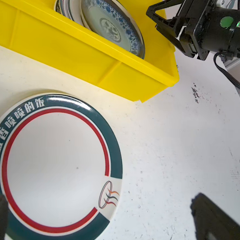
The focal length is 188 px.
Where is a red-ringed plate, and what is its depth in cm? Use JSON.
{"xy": [56, 164], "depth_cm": 24.3}
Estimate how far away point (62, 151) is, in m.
0.254
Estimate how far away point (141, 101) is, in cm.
36.9
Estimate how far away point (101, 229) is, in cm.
22.2
